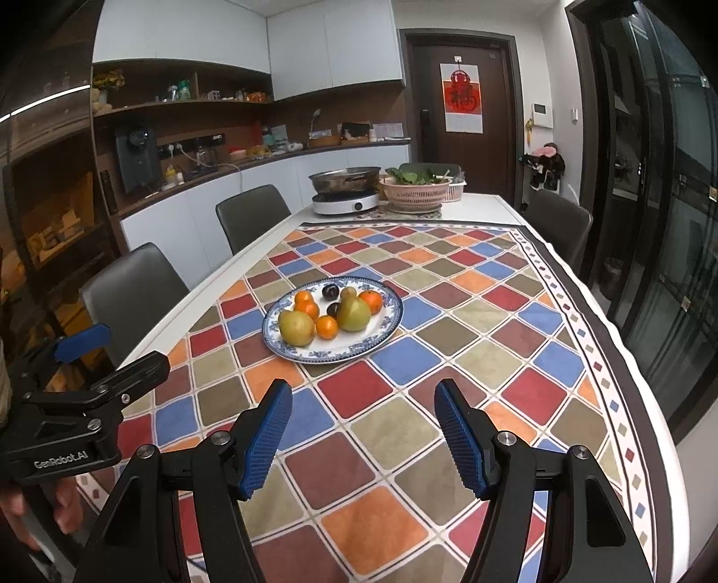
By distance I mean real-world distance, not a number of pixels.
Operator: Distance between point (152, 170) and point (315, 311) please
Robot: About 1442mm, straight-line.
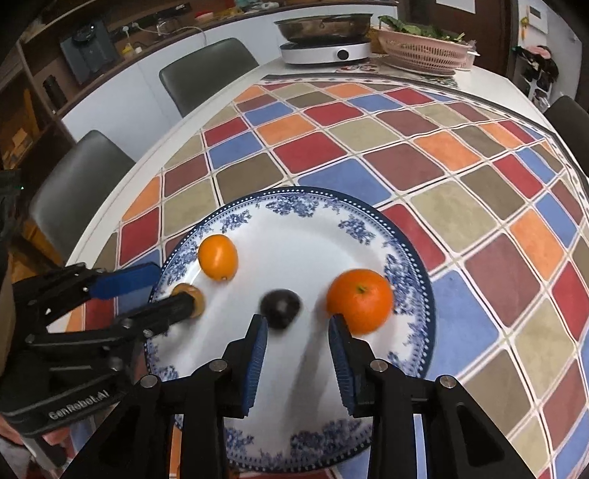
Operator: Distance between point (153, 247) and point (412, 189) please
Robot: About 272mm, straight-line.
